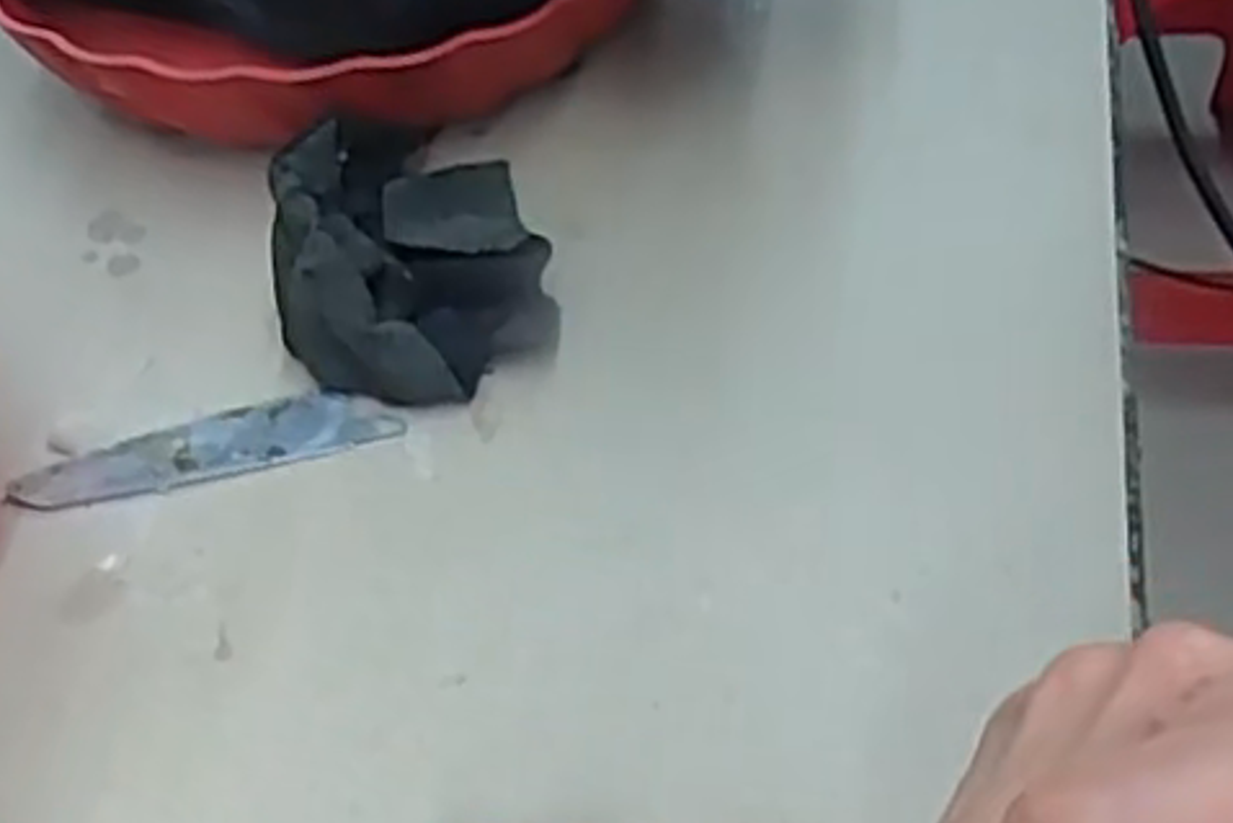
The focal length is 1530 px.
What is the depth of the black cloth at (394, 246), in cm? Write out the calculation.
Edge pixels: (403, 130), (403, 408)
Actual span ≈ 8.0 cm
Apparent span = 408 - 130 = 278 px
Depth = focal length * actual span / apparent span = 1530 * 8.0 / 278 = 44.0 cm
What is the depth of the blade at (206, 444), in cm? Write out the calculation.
Edge pixels: (6, 500), (396, 411)
Actual span ≈ 11.1 cm
Apparent span = sqrt((396 - 6)^2 + (500 - 411)^2) = 400 px
Depth = focal length * actual span / apparent span = 1530 * 11.1 / 400 = 42.5 cm
